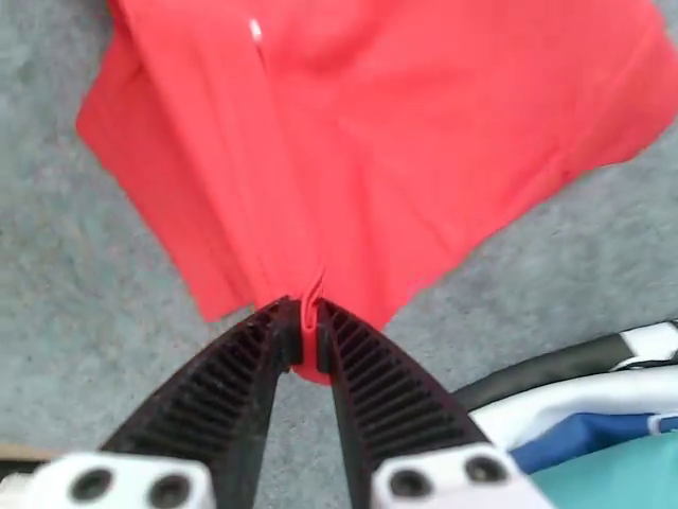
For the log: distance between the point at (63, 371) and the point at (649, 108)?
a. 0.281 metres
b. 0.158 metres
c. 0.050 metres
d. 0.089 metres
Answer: a
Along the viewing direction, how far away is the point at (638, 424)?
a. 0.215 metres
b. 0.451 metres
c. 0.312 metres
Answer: a
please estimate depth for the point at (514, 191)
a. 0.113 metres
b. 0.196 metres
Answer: b
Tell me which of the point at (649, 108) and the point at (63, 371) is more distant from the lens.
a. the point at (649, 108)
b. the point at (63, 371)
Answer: b
